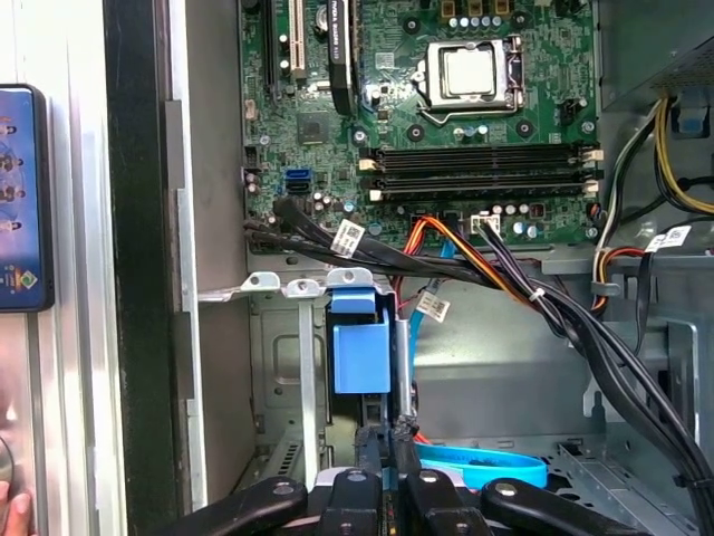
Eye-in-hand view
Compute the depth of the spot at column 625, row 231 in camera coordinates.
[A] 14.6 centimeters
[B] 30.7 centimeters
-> [B] 30.7 centimeters
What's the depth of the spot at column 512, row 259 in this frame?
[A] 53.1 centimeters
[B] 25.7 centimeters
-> [B] 25.7 centimeters
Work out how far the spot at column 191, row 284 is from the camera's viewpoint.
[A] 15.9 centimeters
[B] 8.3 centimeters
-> [A] 15.9 centimeters
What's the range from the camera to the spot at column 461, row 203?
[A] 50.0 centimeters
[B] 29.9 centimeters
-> [B] 29.9 centimeters
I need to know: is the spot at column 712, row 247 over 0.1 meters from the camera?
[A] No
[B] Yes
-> [B] Yes
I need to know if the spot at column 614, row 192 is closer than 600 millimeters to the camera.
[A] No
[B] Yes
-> [B] Yes
